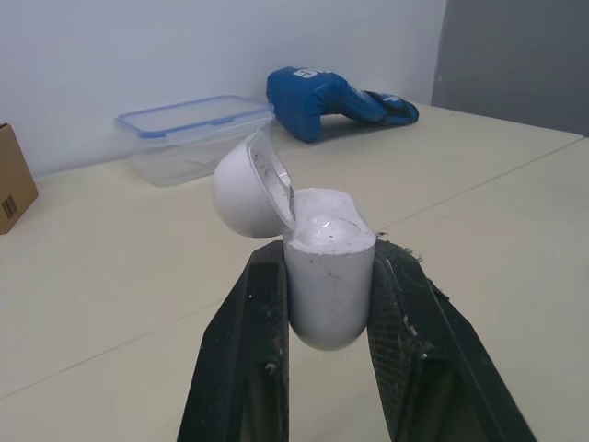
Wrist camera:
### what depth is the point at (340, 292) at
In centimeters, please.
7.6

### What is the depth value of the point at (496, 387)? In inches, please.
2.3

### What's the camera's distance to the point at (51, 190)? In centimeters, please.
48.7

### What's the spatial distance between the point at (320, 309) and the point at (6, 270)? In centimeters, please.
36.6

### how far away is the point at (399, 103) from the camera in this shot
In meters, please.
0.674

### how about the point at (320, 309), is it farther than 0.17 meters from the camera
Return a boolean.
false

